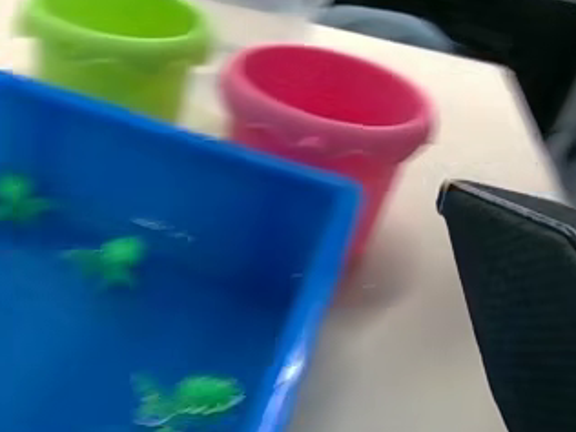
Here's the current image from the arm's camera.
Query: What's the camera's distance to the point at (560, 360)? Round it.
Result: 0.08 meters
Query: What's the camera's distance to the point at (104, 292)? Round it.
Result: 0.33 meters
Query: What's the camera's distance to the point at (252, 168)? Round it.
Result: 0.32 meters
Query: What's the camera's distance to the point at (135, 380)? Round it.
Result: 0.28 meters
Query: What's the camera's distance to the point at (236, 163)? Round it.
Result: 0.32 meters
